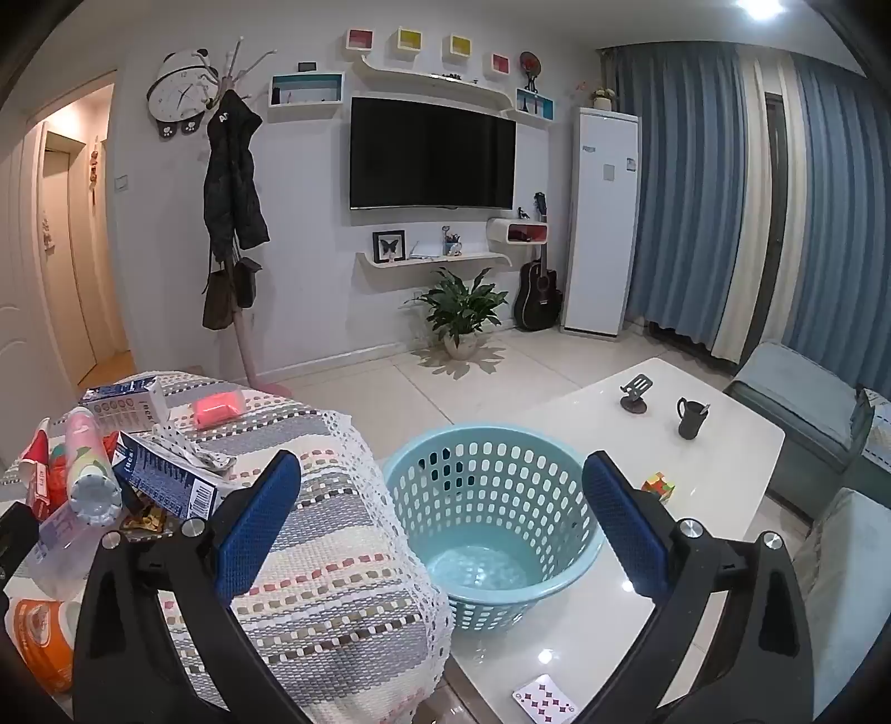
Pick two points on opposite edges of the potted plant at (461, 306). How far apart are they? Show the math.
True size: about 43.8 cm
Endpoints: (432, 328), (493, 284)
Size in pixels = sqrt((493 - 432)^2 + (328 - 284)^2) = 75 px
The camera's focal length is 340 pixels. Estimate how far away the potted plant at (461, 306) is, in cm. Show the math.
Distance = focal length * true size / size in pixels = 340 * 43.8 / 75 = 198.6 cm
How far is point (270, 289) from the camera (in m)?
1.611
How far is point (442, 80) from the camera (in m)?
1.469
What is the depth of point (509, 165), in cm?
196.7
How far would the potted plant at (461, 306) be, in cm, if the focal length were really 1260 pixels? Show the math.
Distance = focal length * true size / size in pixels = 1260 * 43.8 / 75 = 735.8 cm
